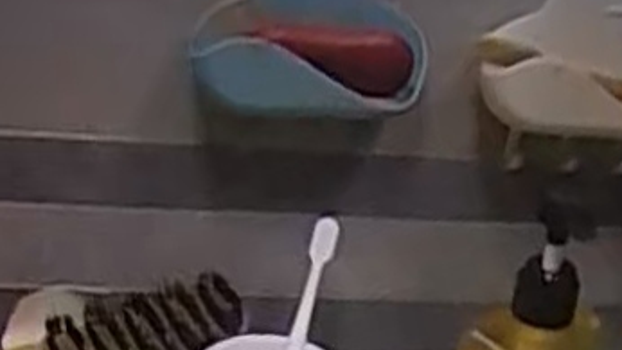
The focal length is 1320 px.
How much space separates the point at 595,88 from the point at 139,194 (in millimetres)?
256

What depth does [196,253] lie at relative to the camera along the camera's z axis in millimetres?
740

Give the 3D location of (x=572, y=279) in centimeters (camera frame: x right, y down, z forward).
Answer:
(12.4, 4.9, 62.3)

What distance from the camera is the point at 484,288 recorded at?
2.550 feet

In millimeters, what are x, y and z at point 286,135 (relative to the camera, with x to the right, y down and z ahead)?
(-13, -21, 705)

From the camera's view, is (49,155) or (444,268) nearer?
(49,155)

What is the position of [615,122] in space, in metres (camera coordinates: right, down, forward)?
(0.165, -0.028, 0.716)

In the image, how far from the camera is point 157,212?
72.6cm

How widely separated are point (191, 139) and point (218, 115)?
0.029 m

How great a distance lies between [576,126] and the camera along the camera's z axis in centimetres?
71.6

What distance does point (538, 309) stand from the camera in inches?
25.14

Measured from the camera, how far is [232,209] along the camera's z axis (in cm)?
75.3

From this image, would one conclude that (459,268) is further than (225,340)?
Yes

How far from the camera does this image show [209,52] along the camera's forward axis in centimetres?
65.2

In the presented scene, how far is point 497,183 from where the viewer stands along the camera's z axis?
0.743 meters

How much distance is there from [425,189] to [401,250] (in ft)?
0.132

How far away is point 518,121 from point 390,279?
4.99 inches

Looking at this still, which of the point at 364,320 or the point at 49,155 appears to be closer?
the point at 49,155

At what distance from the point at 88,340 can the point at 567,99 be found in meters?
0.284

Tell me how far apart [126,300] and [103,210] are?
5.1cm

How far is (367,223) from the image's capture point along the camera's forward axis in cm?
75.1
